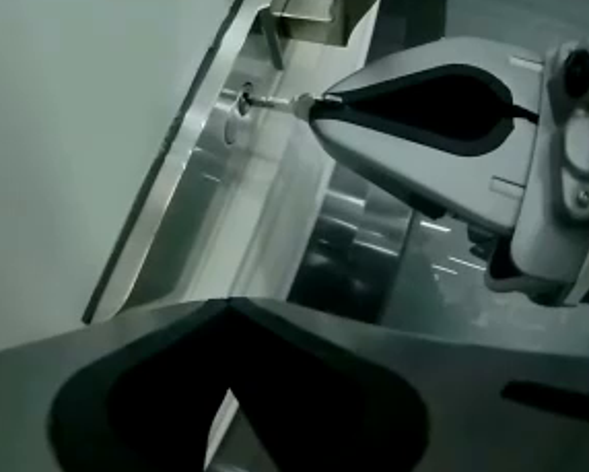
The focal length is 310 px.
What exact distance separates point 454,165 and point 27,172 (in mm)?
156

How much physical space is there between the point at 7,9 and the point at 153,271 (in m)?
0.124

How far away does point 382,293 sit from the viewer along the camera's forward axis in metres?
0.604

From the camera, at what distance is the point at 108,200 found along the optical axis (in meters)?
0.109

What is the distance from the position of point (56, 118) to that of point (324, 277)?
54.3 cm

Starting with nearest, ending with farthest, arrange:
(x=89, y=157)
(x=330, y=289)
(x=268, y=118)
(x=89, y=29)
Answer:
(x=89, y=29) → (x=89, y=157) → (x=268, y=118) → (x=330, y=289)

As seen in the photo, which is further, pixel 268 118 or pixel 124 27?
pixel 268 118

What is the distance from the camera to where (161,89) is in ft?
0.363

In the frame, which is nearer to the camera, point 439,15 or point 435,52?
point 435,52

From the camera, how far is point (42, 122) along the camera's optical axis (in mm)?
66

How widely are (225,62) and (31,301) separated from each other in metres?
0.136

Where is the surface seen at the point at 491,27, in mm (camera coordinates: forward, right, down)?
(653, 544, -492)

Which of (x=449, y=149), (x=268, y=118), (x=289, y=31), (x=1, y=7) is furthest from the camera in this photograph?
(x=268, y=118)

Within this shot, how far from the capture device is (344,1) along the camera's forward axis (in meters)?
0.135

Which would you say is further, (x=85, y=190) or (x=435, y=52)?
(x=435, y=52)

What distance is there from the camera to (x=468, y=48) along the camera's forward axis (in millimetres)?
133

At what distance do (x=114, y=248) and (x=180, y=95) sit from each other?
0.077 metres

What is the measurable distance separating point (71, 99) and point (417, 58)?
0.159m

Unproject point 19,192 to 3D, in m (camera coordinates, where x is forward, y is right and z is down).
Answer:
(0.069, -0.079, -0.008)

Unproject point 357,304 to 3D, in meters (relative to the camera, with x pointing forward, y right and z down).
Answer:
(0.600, 0.116, 0.126)

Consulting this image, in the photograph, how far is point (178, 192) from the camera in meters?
0.135

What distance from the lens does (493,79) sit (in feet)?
0.413

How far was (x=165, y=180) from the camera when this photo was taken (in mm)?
131
